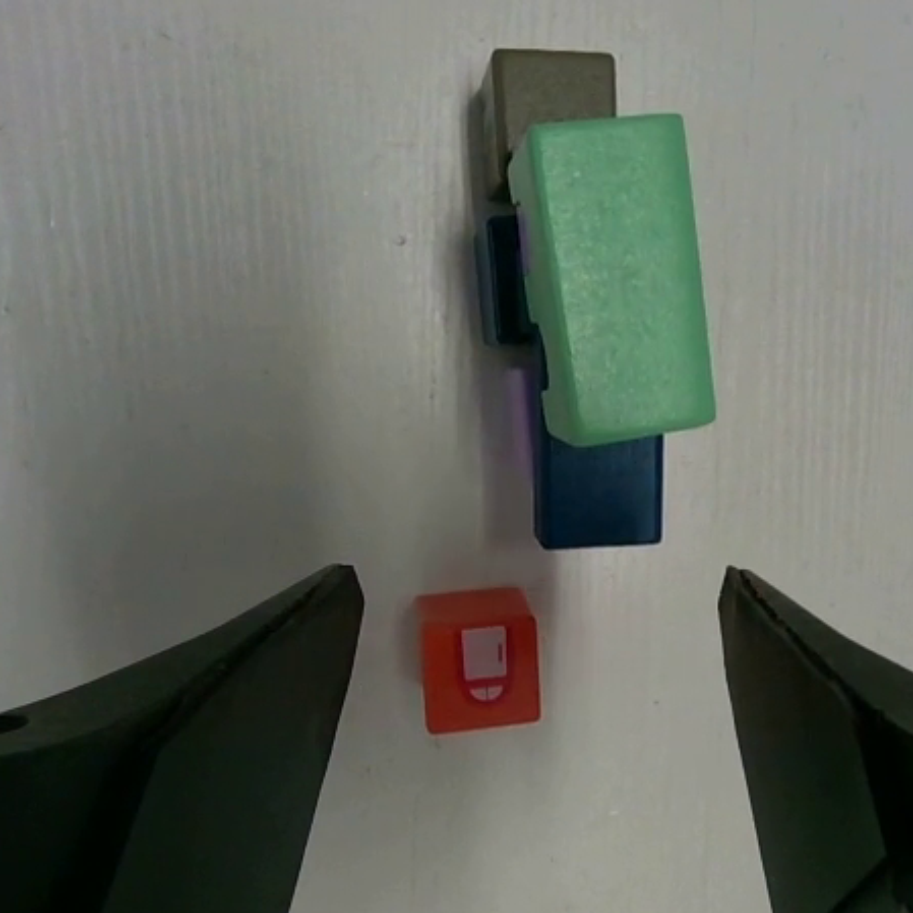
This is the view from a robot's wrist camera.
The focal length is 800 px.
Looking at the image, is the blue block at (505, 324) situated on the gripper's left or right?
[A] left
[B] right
[A] left
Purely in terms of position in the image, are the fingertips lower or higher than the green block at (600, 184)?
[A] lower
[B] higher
[A] lower
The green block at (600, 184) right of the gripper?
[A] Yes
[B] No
[A] Yes
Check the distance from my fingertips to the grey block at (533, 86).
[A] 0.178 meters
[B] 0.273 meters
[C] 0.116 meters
[C] 0.116 meters
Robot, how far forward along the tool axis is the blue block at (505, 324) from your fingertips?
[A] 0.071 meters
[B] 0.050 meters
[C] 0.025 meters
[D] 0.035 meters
[A] 0.071 meters
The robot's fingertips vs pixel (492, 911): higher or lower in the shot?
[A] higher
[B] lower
[A] higher
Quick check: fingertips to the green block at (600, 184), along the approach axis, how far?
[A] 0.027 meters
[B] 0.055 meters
[B] 0.055 meters
